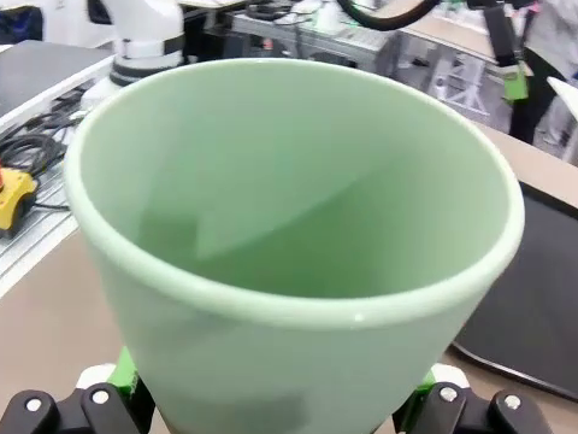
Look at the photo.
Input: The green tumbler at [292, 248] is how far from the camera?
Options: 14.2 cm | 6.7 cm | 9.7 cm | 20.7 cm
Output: 14.2 cm
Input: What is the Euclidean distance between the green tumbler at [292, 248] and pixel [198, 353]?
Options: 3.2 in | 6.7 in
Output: 3.2 in
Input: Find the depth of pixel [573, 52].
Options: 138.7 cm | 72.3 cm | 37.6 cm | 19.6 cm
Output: 138.7 cm
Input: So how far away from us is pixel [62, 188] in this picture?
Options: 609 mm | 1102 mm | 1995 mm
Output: 609 mm
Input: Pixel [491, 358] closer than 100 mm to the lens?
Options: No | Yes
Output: No
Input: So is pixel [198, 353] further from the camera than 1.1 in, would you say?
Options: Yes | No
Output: Yes
